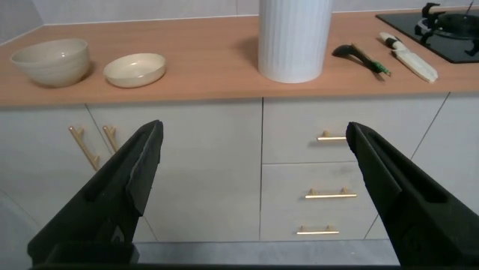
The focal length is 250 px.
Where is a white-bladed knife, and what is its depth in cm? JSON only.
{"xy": [408, 57], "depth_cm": 54.9}
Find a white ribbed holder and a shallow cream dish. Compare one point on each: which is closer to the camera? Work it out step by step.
White ribbed holder: at (294, 37), depth ≈ 43.3 cm
Shallow cream dish: at (135, 69), depth ≈ 56.2 cm
Comparison: 43.3 < 56.2
Closer to the camera: white ribbed holder
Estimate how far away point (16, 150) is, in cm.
61.3
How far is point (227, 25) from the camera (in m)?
0.834
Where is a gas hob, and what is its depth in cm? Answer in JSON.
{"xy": [438, 27], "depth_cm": 68.3}
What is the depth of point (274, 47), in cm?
45.9
